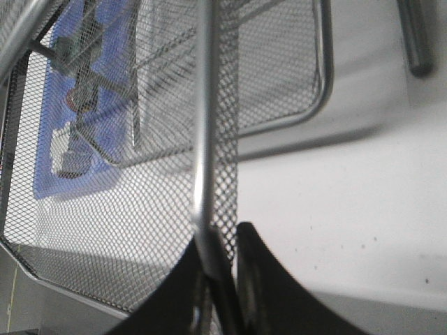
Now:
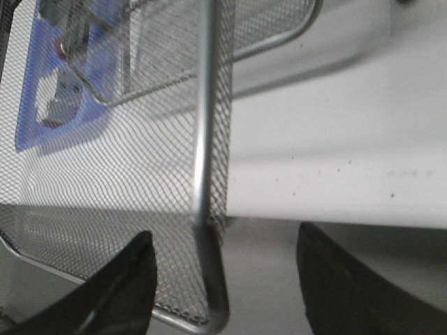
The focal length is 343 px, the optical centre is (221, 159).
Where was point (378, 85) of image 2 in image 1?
[400, 159]
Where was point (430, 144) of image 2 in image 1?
out of view
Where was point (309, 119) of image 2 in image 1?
[327, 189]
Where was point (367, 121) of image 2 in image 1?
[389, 198]
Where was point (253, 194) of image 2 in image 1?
hidden
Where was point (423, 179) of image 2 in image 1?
out of view
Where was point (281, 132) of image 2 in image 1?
[298, 199]
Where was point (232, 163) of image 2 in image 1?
hidden
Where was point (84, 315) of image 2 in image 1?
on the gripper
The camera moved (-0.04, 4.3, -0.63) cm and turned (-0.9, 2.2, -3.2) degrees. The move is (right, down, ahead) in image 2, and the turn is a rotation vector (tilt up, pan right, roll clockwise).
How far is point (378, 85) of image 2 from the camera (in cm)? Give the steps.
Same point in image 1: (400, 159)
Lens distortion: small
With the camera's turn undone = (400, 159) rotated by (0.9, -2.2, 3.2) degrees = (383, 163)
Parallax in y = 163 - 85 = 78 px
Pixels from centre = 163 - 159 = 4 px
Depth = (focal length * move down - pixels from centre * move ahead) / parallax = (343 * 4.3 - 4 * (-0.63)) / 78 = (1474.9 - (-2.52)) / 78 = 1477.42 / 78 = 18.9 cm
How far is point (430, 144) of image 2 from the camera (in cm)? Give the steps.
Same point in image 1: out of view, so can't triangulate
Depth by eye ≈ 16.9 cm
